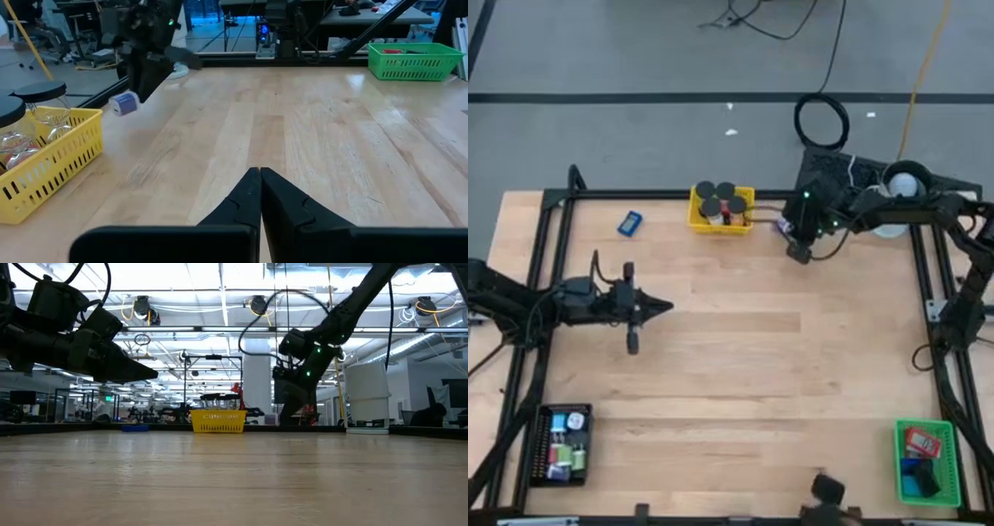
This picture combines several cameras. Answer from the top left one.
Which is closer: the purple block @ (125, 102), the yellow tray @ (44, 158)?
the yellow tray

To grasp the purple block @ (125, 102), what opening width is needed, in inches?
1.8 inches

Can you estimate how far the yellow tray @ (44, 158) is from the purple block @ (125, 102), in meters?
0.155 meters

